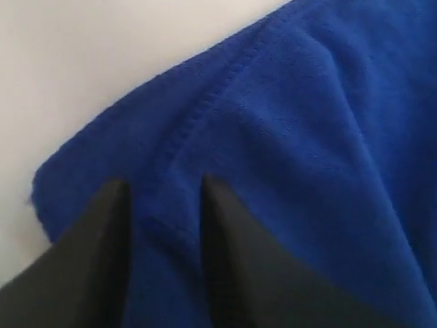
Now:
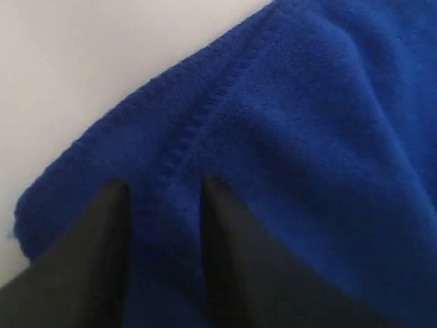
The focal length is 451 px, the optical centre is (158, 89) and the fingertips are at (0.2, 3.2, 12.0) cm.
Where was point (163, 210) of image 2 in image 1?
[163, 188]
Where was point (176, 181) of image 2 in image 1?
[175, 164]
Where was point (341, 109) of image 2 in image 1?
[318, 113]
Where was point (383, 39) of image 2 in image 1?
[356, 57]
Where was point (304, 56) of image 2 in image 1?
[290, 66]
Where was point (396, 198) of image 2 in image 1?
[361, 190]
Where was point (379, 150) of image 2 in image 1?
[348, 150]
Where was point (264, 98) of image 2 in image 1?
[254, 99]
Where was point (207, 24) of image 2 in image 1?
[202, 33]
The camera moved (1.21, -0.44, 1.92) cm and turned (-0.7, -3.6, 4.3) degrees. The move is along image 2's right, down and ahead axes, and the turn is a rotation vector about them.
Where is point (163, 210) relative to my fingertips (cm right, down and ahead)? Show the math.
Match in image 1: (163, 188)
Lens distortion: small
Without the rotation = (163, 188) rotated by (0.7, 3.6, -4.3) degrees = (199, 181)
Disparity in x = 199 − 163 = 36 px
Pixels from centre = 199 − 158 = 41 px
Depth = (focal length × move right − pixels from centre × move ahead) ÷ disparity = (451 × 1.21 − 41 × 1.92) ÷ 36 = (545.71 − 78.72) ÷ 36 = 466.99 ÷ 36 = 13.0 cm
Right of the camera = (x − centre x) × depth ÷ focal length = (163 − 158) × 13.0 ÷ 451 = 0.1 cm
Down from the camera = (y − centre y) × depth ÷ focal length = (210 − 89) × 13.0 ÷ 451 = 3.5 cm
From the fingertips = (right, down, depth) − fingertips = (0.1, 3.5, 13.0) − (0.2, 3.2, 12.0) = (-0.1, 0.3, 1.0) cm
Between the fingers? maybe
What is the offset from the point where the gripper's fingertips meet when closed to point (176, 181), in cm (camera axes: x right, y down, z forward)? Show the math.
Match in image 1: (175, 164)
Lens distortion: small
Without the rotation = (175, 164) rotated by (0.7, 3.6, -4.3) degrees = (209, 156)
Disparity in x = 209 − 176 = 33 px
Pixels from centre = 209 − 158 = 51 px
Depth = (focal length × move right − pixels from centre × move ahead) ÷ disparity = (451 × 1.21 − 51 × 1.92) ÷ 33 = (545.71 − 97.92) ÷ 33 = 447.79 ÷ 33 = 13.6 cm
Right of the camera = (x − centre x) × depth ÷ focal length = (176 − 158) × 13.6 ÷ 451 = 0.5 cm
Down from the camera = (y − centre y) × depth ÷ focal length = (181 − 89) × 13.6 ÷ 451 = 2.8 cm
From the fingertips = (right, down, depth) − fingertips = (0.5, 2.8, 13.6) − (0.2, 3.2, 12.0) = (0.3, -0.4, 1.6) cm
Between the fingers? no
